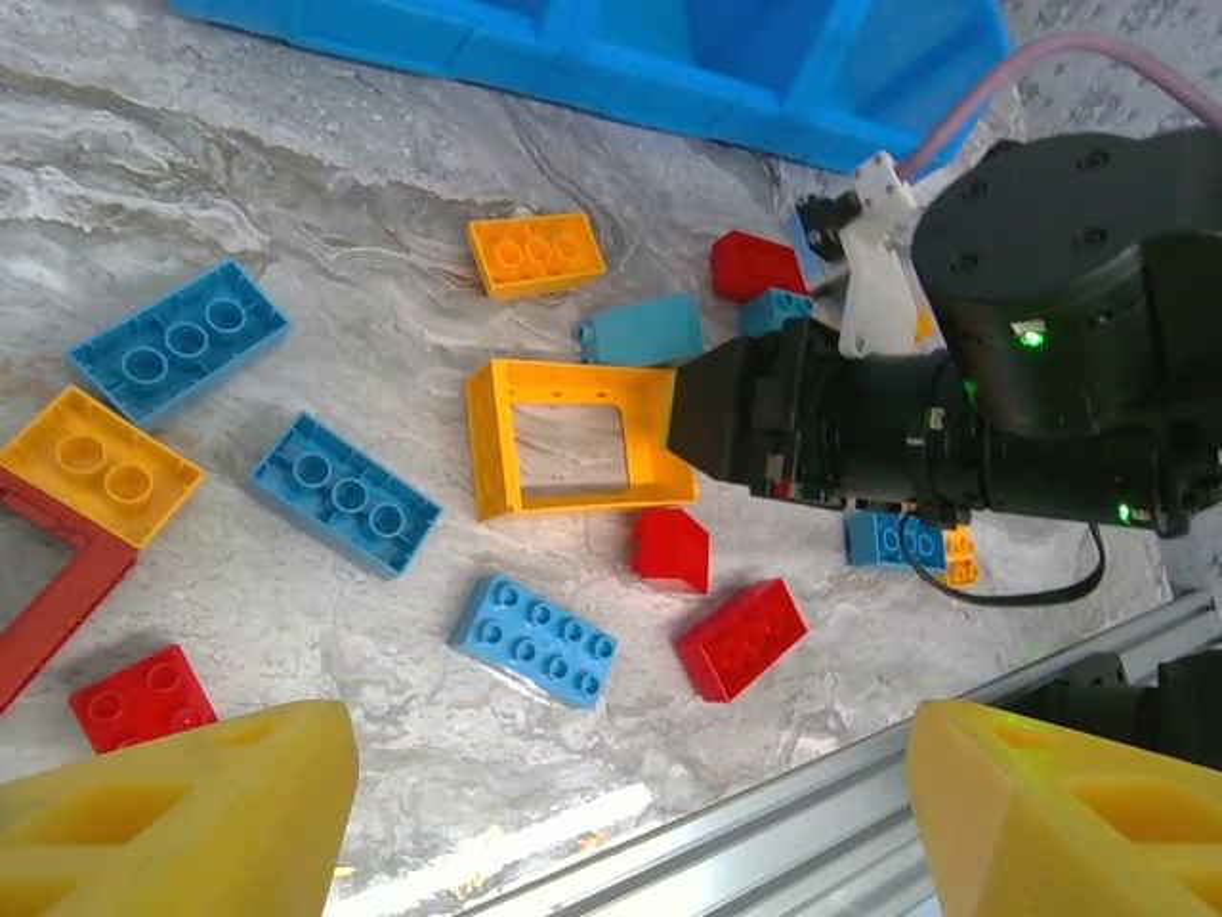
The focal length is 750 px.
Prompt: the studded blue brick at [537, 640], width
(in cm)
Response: ~3.2 centimetres

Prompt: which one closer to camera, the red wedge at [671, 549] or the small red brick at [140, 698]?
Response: the small red brick

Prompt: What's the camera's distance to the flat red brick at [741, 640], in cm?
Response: ~35.8 centimetres

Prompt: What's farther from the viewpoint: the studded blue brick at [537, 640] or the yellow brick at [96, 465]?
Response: the studded blue brick

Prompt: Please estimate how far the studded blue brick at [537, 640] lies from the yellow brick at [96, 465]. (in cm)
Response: ~16.6 centimetres

